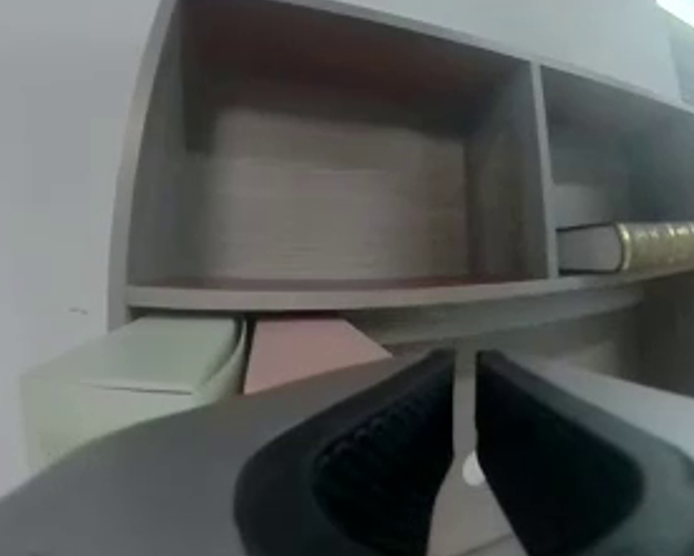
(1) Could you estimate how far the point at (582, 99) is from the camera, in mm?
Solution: approx. 336 millimeters
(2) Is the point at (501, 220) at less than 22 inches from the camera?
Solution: yep
